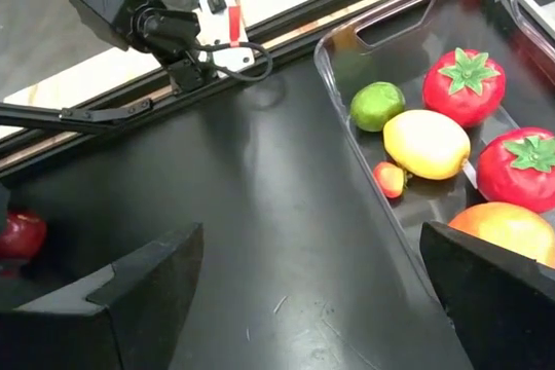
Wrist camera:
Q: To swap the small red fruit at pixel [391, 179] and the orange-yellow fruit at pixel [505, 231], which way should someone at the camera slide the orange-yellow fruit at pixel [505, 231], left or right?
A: left
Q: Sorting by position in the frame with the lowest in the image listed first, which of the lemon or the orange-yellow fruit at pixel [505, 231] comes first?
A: the orange-yellow fruit
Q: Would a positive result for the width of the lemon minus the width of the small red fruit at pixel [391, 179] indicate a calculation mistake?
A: no
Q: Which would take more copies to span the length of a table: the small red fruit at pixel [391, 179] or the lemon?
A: the small red fruit
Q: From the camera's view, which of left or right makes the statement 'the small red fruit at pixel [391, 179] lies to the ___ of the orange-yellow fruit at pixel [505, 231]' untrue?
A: right
